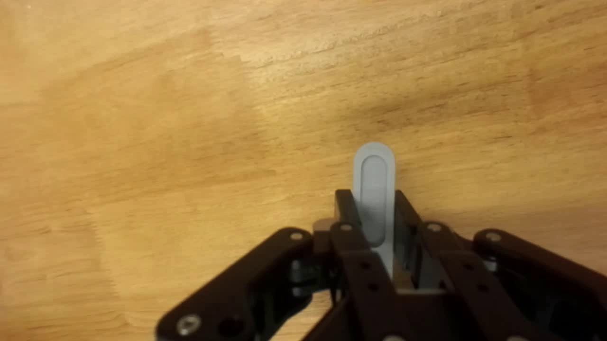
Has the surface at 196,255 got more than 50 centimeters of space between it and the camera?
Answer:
nope
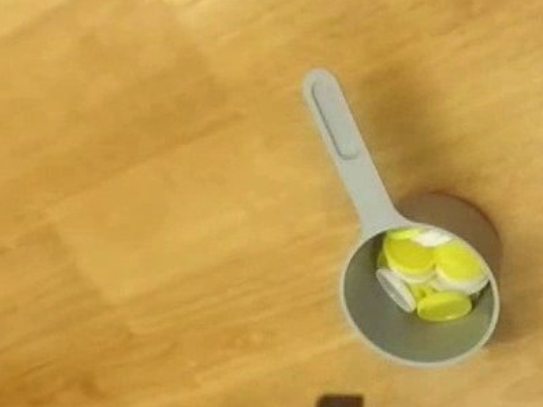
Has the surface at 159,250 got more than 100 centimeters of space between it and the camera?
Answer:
nope
